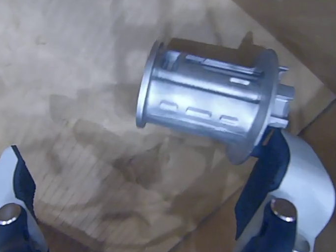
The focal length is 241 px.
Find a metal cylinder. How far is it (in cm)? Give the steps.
Location: (207, 99)
Edge pixels: (146, 62), (288, 116)
Apparent size = sqrt((288 - 146)^2 + (116 - 62)^2) = 152 px
Real size ≈ 7.2 cm
Depth = focal length * real size / apparent size = 241 * 7.2 / 152 = 11.4 cm
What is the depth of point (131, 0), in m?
0.132
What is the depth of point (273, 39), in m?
0.136
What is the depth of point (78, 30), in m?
0.140
